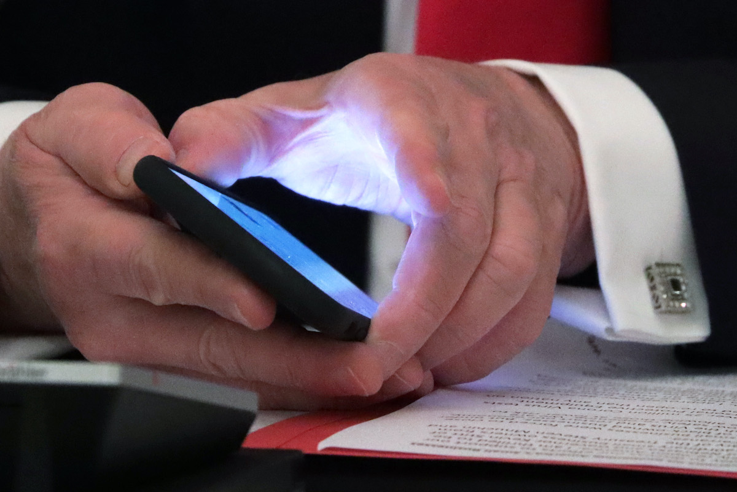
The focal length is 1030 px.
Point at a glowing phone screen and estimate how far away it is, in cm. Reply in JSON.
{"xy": [288, 248], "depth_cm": 33.6}
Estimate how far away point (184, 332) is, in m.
0.355
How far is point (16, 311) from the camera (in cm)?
43.0
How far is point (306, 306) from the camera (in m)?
0.279
